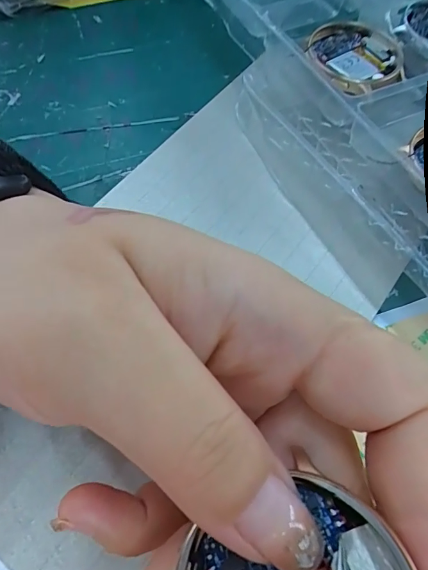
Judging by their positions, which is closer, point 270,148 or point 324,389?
point 324,389

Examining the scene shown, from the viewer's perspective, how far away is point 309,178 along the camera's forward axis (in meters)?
0.190

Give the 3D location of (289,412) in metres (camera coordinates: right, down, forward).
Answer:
(0.017, 0.029, 0.089)

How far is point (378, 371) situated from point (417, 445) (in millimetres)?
14

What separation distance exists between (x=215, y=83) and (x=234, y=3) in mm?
45

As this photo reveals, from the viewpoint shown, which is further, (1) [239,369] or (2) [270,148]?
(2) [270,148]

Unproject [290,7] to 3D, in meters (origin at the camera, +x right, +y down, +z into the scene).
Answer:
(0.038, -0.140, 0.201)

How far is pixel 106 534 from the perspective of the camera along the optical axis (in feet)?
0.300

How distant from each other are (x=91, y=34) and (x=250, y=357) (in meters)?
0.260

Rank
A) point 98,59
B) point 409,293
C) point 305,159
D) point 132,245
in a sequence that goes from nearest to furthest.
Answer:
point 132,245 < point 409,293 < point 305,159 < point 98,59

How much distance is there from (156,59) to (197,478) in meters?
0.254

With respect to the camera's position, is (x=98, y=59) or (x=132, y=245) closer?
(x=132, y=245)

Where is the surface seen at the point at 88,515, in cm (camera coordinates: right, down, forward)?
(-2.9, 5.2, 9.1)

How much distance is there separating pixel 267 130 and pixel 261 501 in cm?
17.8

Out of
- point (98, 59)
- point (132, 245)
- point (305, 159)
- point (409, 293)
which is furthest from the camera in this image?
point (98, 59)

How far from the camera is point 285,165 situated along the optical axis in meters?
0.200

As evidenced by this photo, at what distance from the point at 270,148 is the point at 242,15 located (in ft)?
0.222

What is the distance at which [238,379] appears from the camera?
0.269ft

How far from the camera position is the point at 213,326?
0.251 ft

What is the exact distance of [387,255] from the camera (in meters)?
0.169

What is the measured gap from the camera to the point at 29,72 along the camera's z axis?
0.762 ft

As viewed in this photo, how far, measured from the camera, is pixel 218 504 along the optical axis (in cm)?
6.5

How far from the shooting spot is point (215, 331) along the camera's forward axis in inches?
3.02
